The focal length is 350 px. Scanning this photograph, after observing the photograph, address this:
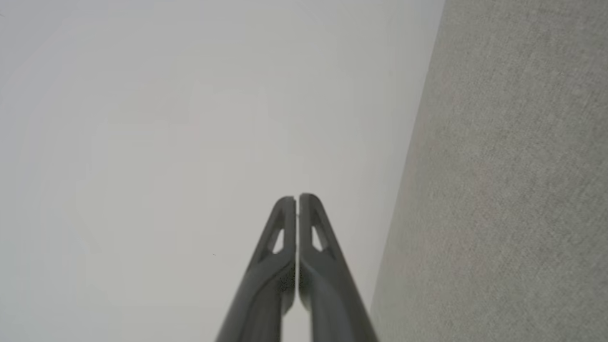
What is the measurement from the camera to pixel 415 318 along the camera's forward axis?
0.394m

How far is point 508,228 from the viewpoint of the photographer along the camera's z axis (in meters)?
0.229

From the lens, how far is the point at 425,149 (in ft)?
1.269

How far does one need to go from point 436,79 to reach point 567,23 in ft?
0.593

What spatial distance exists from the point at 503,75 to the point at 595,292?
0.455 feet

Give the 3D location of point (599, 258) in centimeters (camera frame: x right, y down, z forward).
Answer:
(13.3, 3.9, 16.4)

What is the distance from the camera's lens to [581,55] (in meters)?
0.173

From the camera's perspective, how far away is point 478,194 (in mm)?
264

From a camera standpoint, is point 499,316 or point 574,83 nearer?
point 574,83

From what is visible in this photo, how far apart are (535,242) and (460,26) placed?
19.9cm

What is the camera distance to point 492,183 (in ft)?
0.811

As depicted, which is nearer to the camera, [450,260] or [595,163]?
[595,163]

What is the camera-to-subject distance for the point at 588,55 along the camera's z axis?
0.168 m

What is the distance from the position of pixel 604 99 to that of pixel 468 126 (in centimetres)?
12.4

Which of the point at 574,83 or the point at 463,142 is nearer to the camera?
the point at 574,83

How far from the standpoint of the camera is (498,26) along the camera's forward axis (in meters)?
0.245

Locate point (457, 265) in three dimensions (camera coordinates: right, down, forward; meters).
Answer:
(0.124, 0.075, 0.296)

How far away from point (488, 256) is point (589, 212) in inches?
3.57

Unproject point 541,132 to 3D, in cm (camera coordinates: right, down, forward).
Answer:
(13.3, -2.2, 20.0)

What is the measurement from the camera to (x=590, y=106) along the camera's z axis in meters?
0.168

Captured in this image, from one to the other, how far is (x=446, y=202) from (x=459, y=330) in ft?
0.335
